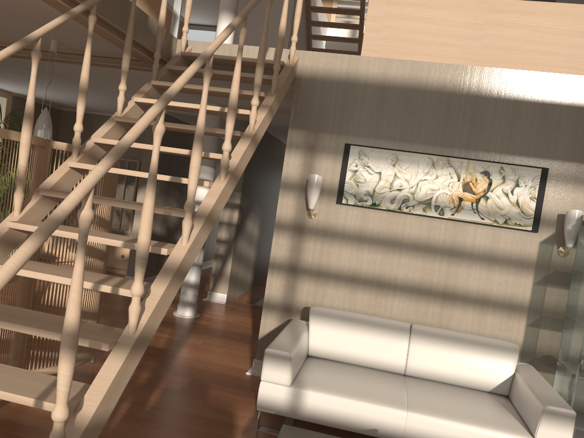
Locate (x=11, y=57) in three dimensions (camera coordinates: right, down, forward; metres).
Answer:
(-2.57, -1.48, 4.64)

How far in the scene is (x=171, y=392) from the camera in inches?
142

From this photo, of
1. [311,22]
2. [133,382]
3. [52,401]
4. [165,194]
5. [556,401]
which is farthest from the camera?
[311,22]

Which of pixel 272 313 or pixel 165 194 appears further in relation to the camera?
pixel 165 194

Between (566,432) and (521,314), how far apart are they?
1191 millimetres

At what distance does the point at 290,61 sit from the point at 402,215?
4.94 ft

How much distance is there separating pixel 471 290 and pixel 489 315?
226 mm

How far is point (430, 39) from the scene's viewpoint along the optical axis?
13.5 feet

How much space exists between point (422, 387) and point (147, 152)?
492 centimetres

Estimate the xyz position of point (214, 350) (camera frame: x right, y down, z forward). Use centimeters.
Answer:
(-72, 122, 468)

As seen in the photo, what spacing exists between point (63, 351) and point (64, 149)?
6.55 ft

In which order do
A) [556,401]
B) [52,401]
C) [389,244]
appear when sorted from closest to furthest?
[52,401] < [556,401] < [389,244]

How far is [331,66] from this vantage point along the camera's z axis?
408cm

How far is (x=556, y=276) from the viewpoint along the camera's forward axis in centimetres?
379

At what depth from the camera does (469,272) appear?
12.8 ft

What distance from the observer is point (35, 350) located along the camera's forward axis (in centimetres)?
329

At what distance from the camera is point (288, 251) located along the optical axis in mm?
4167

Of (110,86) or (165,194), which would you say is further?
(165,194)

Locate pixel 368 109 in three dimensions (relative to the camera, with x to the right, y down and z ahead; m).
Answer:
(0.61, -0.87, 4.03)

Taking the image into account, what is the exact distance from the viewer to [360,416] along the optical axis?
117 inches

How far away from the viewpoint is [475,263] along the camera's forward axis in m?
3.89

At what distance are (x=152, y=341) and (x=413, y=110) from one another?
10.1 ft

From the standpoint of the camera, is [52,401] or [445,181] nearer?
[52,401]
